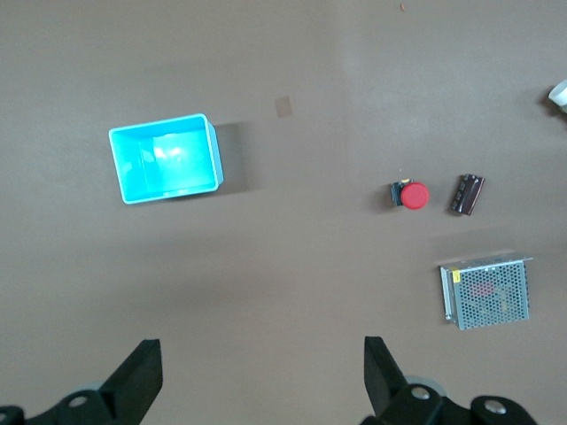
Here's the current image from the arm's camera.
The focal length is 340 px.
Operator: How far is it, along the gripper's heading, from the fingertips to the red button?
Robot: approximately 0.319 metres
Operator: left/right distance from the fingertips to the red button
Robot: 0.187 metres right
